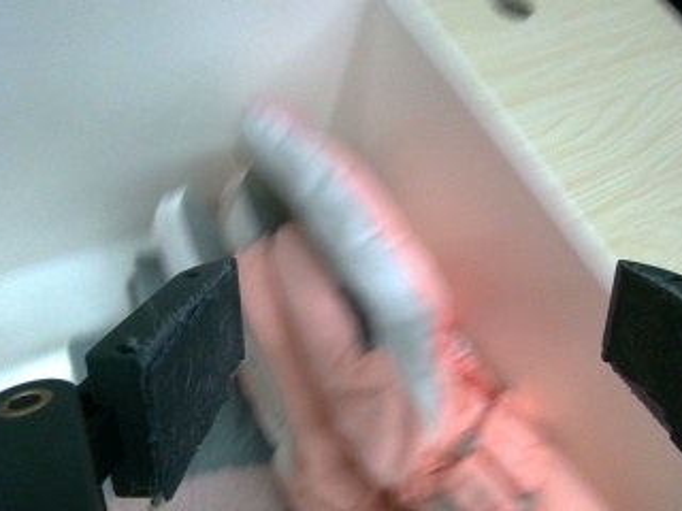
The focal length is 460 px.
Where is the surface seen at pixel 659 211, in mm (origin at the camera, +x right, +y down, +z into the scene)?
(273, -38, 371)

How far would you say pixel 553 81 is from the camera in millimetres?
414

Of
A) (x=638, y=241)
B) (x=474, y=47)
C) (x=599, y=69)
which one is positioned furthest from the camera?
(x=599, y=69)

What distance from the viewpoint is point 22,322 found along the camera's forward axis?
234mm

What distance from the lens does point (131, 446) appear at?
0.068 m

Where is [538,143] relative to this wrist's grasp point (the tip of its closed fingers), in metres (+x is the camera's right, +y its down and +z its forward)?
(0.145, -0.101, 0.261)

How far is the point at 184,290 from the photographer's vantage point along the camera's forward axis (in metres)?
0.083

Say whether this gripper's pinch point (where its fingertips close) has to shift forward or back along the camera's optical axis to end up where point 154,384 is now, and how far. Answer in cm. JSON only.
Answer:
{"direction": "back", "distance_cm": 4.5}

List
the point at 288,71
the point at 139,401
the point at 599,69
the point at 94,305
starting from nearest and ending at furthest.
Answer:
1. the point at 139,401
2. the point at 288,71
3. the point at 94,305
4. the point at 599,69

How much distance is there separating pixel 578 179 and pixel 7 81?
0.367 meters

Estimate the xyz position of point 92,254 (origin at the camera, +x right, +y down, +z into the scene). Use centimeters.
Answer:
(-12.9, -0.1, 25.4)

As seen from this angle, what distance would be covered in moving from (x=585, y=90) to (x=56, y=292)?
1.475 feet

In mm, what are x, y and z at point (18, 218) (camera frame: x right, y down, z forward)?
(-145, -17, 222)

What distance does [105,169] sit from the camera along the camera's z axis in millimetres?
222

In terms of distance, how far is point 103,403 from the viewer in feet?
0.217

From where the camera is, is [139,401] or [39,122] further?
[39,122]

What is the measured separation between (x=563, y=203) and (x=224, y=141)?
258mm

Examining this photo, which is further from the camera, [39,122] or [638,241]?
[638,241]

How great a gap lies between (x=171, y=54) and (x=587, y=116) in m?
0.366

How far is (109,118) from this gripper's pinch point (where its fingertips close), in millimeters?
160

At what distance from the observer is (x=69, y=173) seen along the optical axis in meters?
0.214

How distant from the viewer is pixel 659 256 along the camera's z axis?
34.7 cm

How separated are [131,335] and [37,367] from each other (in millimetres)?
197

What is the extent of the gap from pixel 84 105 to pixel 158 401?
165mm

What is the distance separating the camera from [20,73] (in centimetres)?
17.1

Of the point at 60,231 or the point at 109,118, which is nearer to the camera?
the point at 109,118

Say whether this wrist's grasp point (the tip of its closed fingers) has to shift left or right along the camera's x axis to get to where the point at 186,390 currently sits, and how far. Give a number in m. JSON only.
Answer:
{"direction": "left", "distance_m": 0.045}
